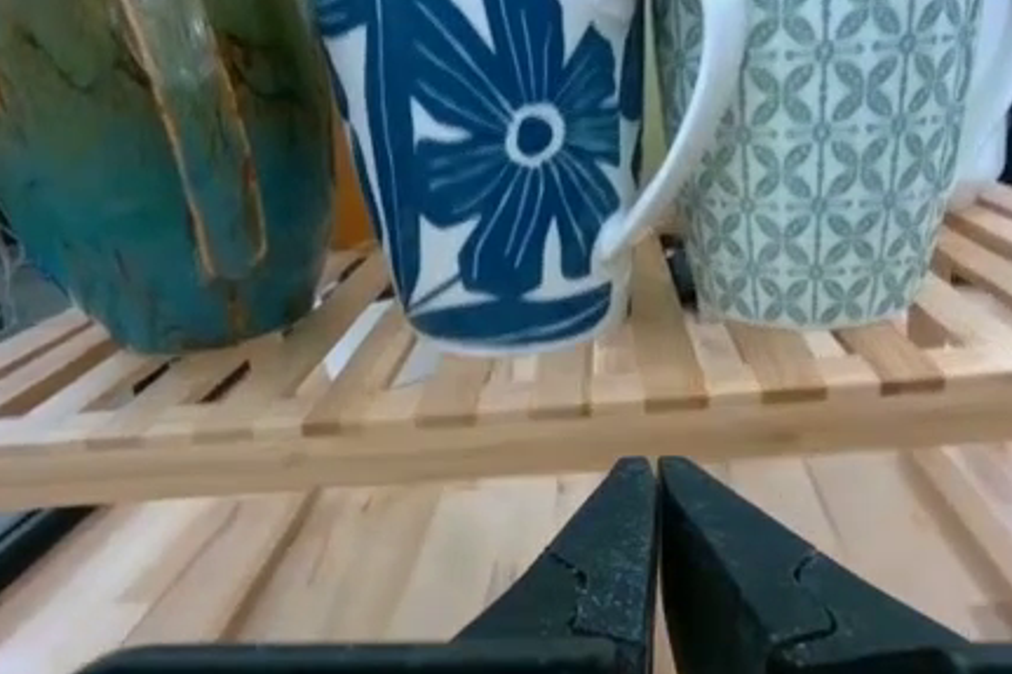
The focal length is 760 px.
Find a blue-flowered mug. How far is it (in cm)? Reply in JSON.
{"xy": [477, 19], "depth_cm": 16.7}
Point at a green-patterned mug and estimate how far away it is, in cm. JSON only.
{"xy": [45, 50], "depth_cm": 17.9}
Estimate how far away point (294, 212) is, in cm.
22.7
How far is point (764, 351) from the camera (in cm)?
20.0
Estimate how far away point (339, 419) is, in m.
0.18
